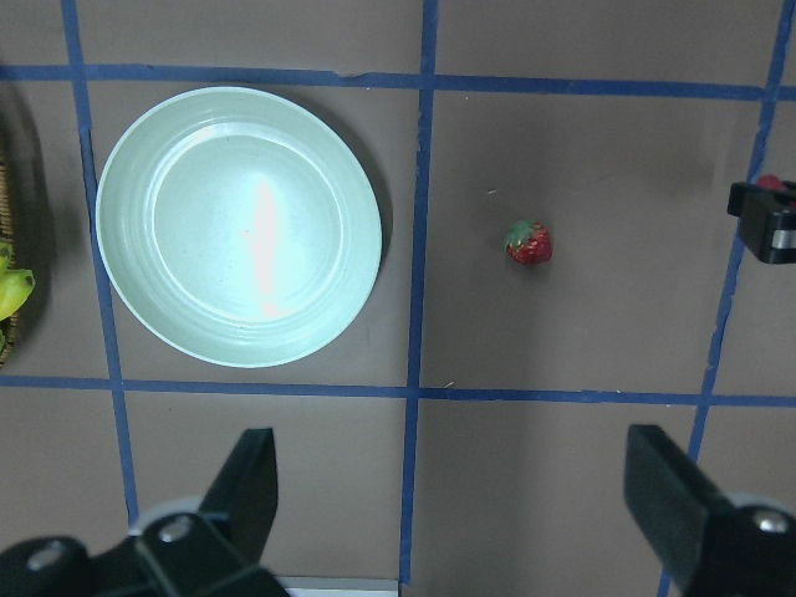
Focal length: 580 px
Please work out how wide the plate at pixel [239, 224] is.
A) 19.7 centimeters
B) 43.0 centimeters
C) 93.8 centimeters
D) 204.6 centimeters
A
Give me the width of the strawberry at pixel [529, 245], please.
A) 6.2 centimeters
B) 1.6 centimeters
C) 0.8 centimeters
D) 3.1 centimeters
D
